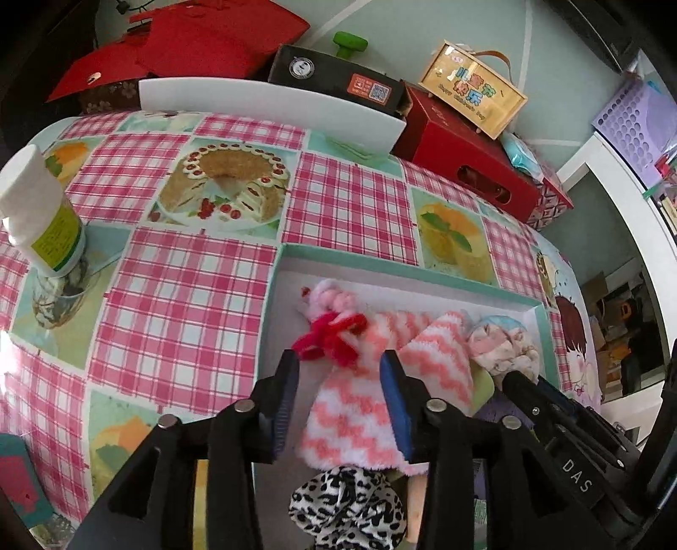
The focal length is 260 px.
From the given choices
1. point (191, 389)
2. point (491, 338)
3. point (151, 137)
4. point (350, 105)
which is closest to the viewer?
point (191, 389)

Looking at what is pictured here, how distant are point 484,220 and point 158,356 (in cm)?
38.3

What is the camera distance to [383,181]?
262 millimetres

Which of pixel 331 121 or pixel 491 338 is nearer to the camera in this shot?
pixel 491 338

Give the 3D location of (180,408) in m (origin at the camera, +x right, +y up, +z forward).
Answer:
(-0.093, -0.069, 0.122)

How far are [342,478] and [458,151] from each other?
46.1 cm

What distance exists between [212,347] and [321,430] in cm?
8.2

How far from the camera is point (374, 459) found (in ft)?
0.35

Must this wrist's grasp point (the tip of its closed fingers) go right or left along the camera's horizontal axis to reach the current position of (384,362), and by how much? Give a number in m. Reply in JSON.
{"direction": "right", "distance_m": 0.021}

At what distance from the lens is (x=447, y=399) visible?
0.11m

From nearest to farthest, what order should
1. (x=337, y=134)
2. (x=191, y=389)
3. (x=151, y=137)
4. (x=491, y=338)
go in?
(x=191, y=389) < (x=491, y=338) < (x=151, y=137) < (x=337, y=134)

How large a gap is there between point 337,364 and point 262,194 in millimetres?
155

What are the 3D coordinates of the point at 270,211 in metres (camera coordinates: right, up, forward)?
(-0.055, 0.065, 0.201)

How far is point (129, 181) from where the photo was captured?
0.17 meters

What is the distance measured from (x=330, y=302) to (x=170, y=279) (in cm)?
11.3

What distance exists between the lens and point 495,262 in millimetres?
278

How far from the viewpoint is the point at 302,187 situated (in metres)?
0.22

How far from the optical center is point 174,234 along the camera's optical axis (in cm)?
16.6

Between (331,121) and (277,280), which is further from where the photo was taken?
(331,121)

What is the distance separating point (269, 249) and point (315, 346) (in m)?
0.08

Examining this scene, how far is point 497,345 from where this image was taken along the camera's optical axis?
154 mm

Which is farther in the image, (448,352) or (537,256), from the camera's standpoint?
(537,256)

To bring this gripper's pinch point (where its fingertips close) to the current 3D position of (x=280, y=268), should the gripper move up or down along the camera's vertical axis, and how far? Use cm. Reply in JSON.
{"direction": "up", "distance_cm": 5.0}

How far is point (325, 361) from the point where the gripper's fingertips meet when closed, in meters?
0.03

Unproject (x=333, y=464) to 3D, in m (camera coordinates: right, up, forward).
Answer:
(-0.002, -0.090, 0.113)

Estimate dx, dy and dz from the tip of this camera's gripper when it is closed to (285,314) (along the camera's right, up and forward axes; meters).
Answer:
(-0.033, 0.020, 0.035)

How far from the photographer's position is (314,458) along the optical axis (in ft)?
0.39
